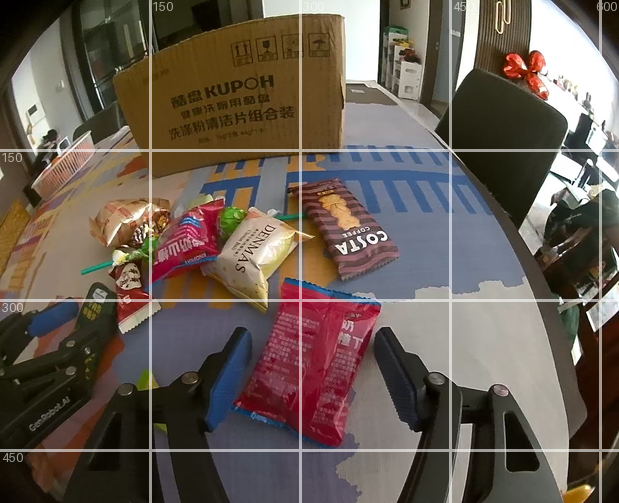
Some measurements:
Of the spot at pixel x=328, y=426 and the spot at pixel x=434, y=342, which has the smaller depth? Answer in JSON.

{"value": "spot at pixel x=328, y=426"}

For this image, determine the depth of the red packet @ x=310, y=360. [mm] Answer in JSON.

{"value_mm": 103}

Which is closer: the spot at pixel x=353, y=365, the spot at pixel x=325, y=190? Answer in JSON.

{"value": "spot at pixel x=353, y=365"}

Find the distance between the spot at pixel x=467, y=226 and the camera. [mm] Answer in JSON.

{"value_mm": 166}

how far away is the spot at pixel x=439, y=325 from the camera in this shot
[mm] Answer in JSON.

{"value_mm": 123}

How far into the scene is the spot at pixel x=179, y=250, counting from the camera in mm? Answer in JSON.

{"value_mm": 128}

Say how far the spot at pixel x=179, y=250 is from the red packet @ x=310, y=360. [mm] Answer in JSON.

{"value_mm": 98}

